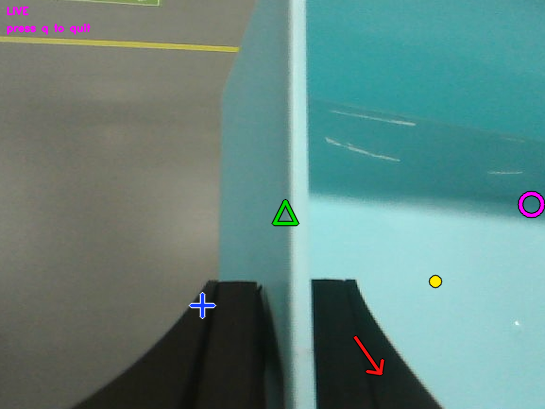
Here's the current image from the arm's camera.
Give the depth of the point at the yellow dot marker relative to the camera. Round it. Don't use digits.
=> twenty-three centimetres
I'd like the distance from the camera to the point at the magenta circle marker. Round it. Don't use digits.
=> thirty-seven centimetres
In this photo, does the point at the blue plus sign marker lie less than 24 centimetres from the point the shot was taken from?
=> yes
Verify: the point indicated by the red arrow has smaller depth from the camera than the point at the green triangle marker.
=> yes
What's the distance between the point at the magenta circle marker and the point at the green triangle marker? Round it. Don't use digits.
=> thirty-three centimetres
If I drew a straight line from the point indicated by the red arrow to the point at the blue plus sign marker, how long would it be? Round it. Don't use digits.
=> four centimetres
